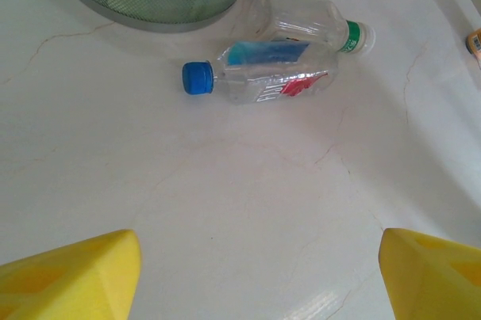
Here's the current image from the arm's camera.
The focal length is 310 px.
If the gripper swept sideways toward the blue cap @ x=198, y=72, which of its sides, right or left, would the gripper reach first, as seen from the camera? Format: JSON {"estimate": "right"}
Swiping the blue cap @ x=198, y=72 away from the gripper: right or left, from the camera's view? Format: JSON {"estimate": "left"}
